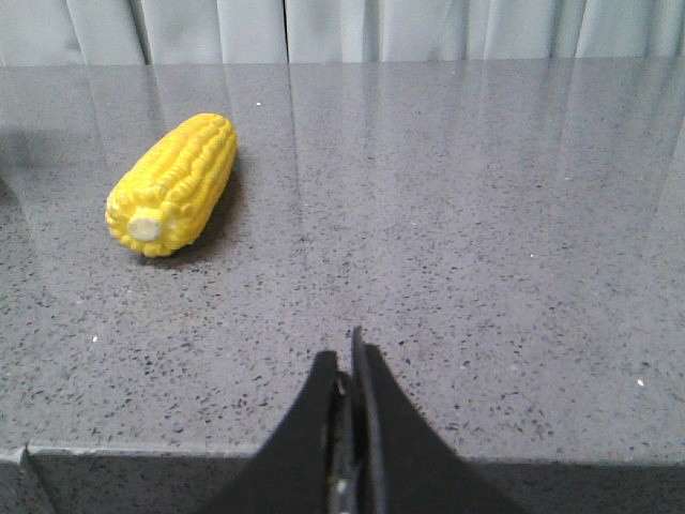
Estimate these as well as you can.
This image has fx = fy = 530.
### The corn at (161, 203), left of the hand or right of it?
Left.

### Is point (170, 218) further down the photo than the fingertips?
No.

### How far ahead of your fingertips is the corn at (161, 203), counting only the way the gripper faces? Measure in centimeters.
15.9 centimeters.

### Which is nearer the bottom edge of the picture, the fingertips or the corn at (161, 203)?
The fingertips.

